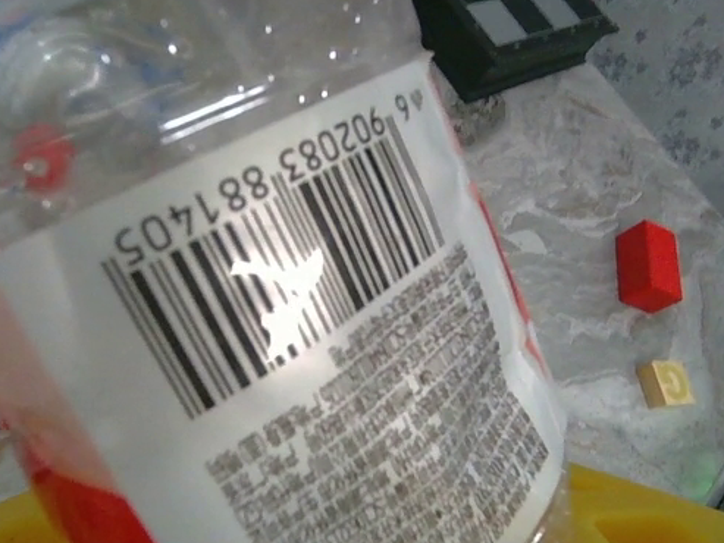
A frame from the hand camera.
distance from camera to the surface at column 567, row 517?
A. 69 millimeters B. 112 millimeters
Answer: A. 69 millimeters
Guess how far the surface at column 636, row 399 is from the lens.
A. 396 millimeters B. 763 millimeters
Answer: A. 396 millimeters
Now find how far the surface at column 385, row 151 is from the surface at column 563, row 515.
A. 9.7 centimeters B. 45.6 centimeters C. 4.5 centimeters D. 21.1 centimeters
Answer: C. 4.5 centimeters
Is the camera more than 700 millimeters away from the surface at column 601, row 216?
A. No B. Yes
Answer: A. No
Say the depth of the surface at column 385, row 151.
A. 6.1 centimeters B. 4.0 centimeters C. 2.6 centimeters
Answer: A. 6.1 centimeters
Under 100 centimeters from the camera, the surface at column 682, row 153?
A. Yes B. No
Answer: A. Yes
